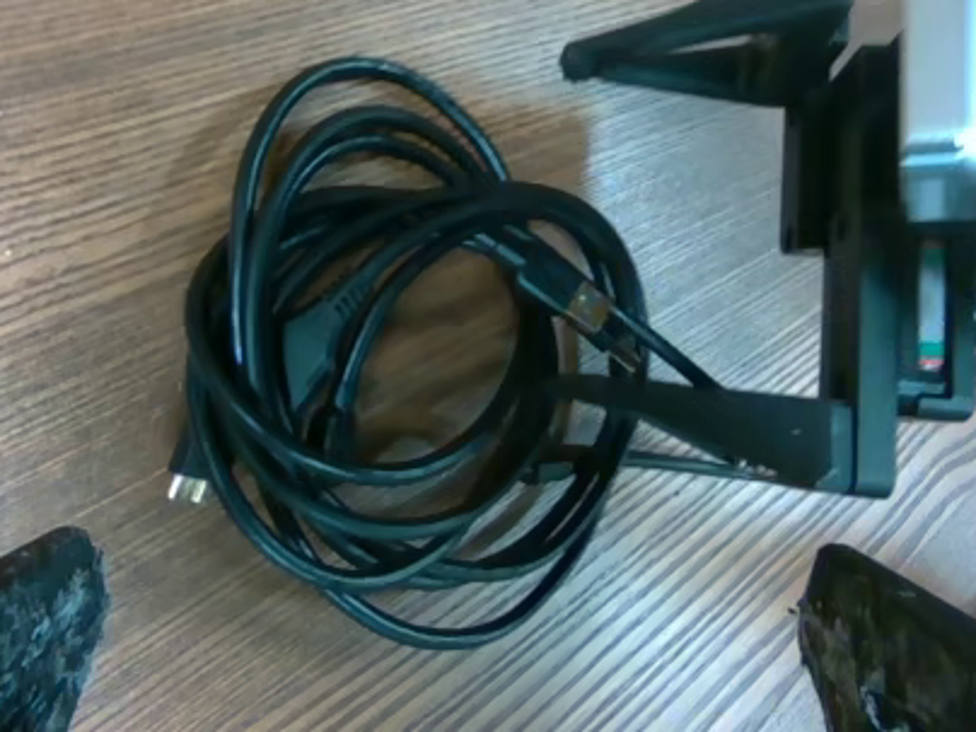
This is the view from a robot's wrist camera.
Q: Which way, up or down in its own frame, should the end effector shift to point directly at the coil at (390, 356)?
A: down
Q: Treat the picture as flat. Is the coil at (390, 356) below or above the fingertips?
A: above
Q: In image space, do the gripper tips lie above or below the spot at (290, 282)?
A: below
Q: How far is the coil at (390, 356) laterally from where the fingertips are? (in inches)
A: left: 0.8 inches
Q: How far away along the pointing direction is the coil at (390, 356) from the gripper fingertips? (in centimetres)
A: 13.4 centimetres
